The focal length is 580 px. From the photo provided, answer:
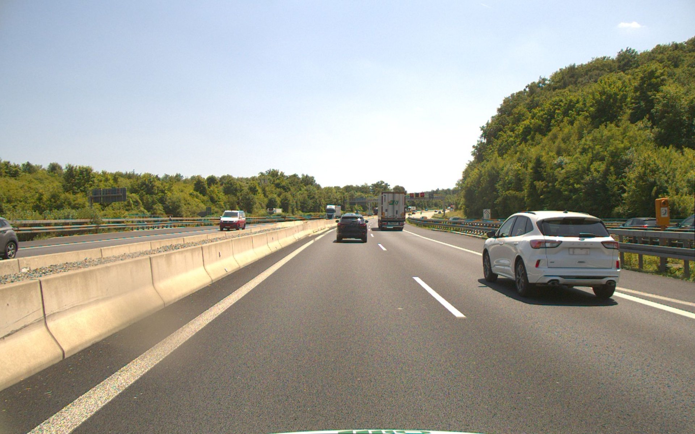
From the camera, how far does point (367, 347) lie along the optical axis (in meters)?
6.78

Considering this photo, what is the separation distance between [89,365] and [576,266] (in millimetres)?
7495

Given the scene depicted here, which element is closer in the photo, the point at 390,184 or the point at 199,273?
the point at 199,273

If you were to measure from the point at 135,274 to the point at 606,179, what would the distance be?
70850 millimetres

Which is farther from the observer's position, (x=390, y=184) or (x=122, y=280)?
(x=390, y=184)

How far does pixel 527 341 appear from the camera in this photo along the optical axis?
7326 millimetres

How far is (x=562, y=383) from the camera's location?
5473mm

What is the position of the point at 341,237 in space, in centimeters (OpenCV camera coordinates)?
(-67, 130, 3292)

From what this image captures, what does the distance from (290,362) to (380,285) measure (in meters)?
6.97

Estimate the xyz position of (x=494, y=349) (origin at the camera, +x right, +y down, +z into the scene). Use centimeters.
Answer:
(164, 150, 678)

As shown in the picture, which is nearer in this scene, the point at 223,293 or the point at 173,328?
the point at 173,328

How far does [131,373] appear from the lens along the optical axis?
18.7 ft

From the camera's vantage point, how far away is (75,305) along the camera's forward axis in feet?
22.3

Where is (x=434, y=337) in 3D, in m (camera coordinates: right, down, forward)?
(1.05, 1.53, 7.58)

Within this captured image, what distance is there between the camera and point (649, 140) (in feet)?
251

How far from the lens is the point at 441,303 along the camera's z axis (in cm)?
1043

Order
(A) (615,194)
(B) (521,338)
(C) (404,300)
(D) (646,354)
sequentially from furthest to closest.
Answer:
(A) (615,194) > (C) (404,300) > (B) (521,338) > (D) (646,354)

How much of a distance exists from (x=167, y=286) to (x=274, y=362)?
473cm

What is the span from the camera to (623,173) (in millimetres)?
69442

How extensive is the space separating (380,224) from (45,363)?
6664 centimetres

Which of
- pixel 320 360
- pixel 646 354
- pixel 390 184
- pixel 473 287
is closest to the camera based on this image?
pixel 320 360

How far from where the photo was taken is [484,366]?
608 cm

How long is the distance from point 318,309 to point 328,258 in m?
11.7
